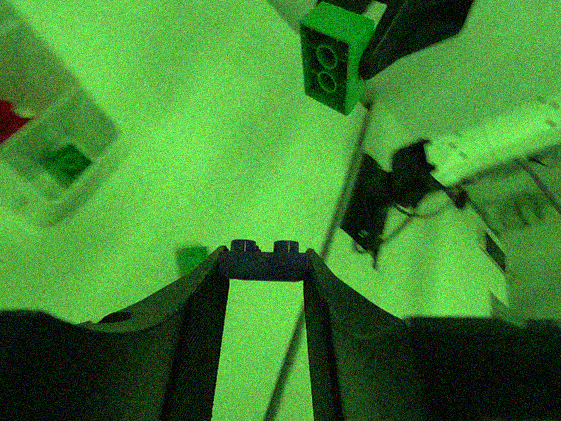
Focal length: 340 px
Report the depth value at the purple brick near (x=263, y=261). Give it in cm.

~11.8 cm.

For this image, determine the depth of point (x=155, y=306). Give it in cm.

~8.3 cm.

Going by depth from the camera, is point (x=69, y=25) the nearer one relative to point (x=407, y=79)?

Yes.

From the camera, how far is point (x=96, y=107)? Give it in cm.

~29.8 cm.

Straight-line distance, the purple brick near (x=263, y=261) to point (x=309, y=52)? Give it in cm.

~12.0 cm.

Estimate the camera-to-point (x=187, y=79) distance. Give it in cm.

~47.4 cm.

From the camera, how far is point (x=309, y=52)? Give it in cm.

~17.9 cm.

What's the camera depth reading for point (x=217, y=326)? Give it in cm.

~11.6 cm.

